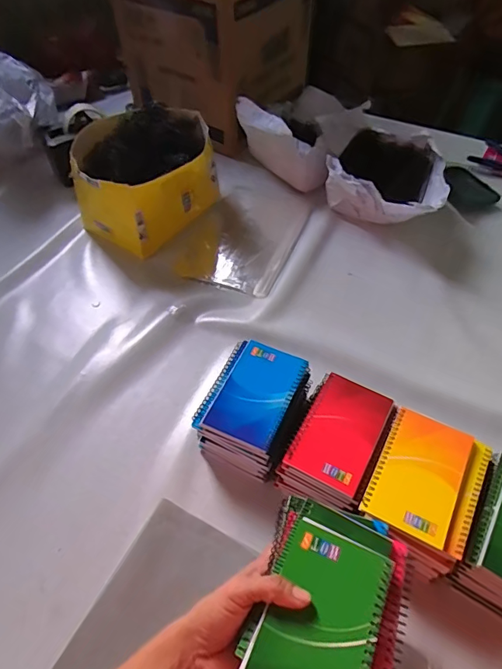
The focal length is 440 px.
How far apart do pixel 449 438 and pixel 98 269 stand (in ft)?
1.905

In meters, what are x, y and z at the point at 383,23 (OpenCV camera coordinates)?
(0.457, -1.071, 1.522)

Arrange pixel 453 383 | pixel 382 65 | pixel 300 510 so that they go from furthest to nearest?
pixel 382 65 → pixel 453 383 → pixel 300 510

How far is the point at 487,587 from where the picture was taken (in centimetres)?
45.3

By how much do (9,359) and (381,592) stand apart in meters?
0.552

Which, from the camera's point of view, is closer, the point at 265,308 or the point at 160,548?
the point at 160,548

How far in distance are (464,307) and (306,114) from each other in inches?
19.43

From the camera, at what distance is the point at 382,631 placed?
0.330m

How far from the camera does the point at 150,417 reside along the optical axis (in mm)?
576

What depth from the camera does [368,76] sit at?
1680 mm

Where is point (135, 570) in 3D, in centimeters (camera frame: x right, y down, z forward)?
(-12.3, 25.2, 47.2)

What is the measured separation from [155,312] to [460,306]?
0.476 m

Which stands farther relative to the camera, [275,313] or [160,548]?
[275,313]

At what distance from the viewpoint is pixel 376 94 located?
5.704ft

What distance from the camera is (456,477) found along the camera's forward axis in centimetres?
45.4

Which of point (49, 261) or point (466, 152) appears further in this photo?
point (466, 152)

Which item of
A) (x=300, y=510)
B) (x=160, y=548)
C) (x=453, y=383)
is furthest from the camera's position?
(x=453, y=383)

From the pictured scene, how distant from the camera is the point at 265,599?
1.081ft

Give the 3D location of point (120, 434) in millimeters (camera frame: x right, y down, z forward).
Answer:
(-166, 127, 562)

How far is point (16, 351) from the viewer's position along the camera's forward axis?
2.084 ft

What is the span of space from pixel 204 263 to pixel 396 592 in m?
0.592

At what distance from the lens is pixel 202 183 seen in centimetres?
76.7

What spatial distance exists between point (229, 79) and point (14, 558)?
0.859 metres
